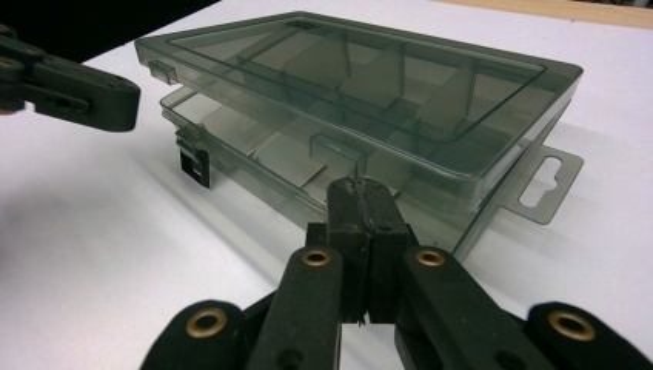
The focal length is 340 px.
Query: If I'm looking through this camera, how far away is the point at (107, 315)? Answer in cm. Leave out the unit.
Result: 16
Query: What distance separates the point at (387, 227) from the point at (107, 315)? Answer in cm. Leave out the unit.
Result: 15
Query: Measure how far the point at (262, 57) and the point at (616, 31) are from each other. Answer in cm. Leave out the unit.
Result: 27
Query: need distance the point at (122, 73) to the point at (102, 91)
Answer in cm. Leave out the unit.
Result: 23
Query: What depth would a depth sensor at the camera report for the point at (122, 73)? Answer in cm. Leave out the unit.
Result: 34
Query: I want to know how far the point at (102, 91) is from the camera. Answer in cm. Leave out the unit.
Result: 15
